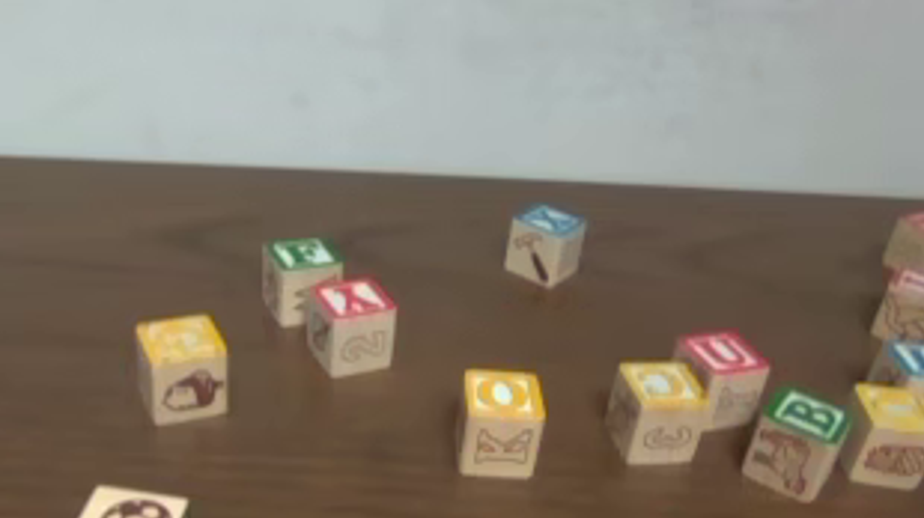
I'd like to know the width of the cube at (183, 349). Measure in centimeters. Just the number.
3.4
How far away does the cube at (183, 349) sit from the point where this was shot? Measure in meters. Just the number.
0.374
